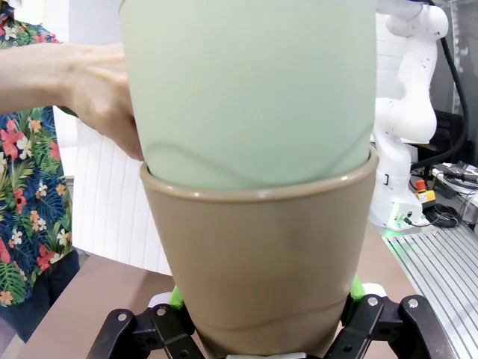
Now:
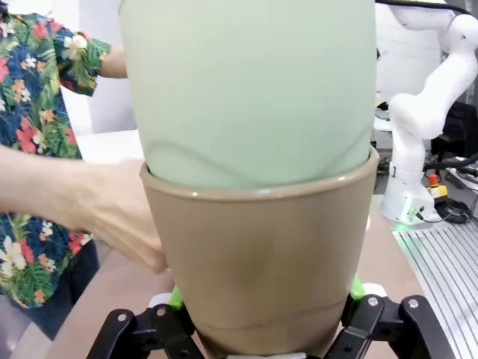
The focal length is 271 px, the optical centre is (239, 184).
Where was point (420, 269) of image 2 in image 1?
[410, 273]
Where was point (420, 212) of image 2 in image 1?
[408, 217]
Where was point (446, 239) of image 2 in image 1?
[435, 243]
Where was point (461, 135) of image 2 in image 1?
[447, 145]
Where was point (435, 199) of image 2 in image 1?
[423, 204]
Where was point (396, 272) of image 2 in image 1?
[385, 273]
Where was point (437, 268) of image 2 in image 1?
[428, 272]
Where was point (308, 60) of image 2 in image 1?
out of view
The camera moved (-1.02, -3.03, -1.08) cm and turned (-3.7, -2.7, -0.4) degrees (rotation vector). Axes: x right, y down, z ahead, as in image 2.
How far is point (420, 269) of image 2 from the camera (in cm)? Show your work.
Same point in image 1: (410, 273)
Lens distortion: too large to triangulate
Estimated depth ≈ 58.7 cm
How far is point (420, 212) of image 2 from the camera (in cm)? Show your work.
Same point in image 1: (408, 217)
Lens distortion: too large to triangulate
Estimated depth ≈ 75.9 cm
